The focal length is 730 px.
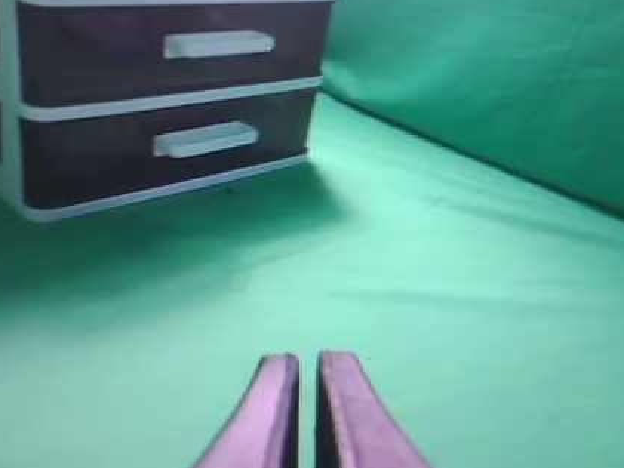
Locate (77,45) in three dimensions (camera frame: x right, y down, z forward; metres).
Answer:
(-0.187, -0.151, 0.578)

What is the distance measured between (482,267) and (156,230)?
0.987ft

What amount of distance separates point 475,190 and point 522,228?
8.9cm

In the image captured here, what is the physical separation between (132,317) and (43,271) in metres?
0.09

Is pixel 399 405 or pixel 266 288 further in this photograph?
pixel 266 288

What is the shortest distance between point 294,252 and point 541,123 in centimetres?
37.6

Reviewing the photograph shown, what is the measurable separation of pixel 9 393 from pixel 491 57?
655 millimetres

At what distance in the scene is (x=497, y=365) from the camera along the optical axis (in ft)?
1.81

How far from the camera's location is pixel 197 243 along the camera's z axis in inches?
25.05

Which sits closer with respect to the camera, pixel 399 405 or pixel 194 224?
pixel 399 405

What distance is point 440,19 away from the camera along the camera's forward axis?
2.958ft

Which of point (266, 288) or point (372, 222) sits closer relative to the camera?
point (266, 288)

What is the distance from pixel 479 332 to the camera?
0.59m

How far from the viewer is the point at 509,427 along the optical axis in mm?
494

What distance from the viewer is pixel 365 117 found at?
1004mm

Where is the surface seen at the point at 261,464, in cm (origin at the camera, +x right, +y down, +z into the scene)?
(-0.6, 2.6, 8.3)

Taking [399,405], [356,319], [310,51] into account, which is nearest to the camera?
[399,405]

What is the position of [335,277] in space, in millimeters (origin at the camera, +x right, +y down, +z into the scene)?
(20, 37, 623)

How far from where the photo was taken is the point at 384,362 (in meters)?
0.53

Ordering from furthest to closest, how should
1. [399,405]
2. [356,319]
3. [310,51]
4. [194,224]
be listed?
[310,51]
[194,224]
[356,319]
[399,405]

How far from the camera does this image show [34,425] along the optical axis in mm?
426

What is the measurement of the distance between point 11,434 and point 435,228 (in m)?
0.45

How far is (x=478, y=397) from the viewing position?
0.52m
